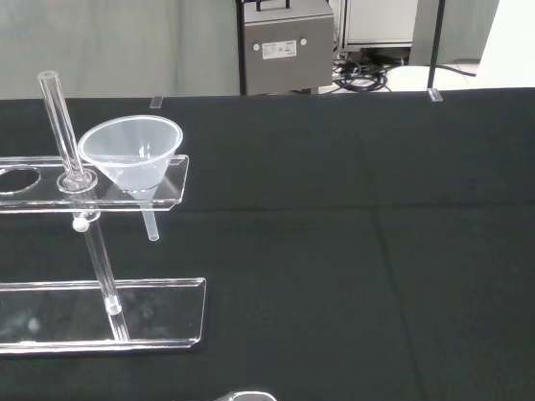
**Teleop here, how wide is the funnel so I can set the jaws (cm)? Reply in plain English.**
I'd put it at 7.5 cm.

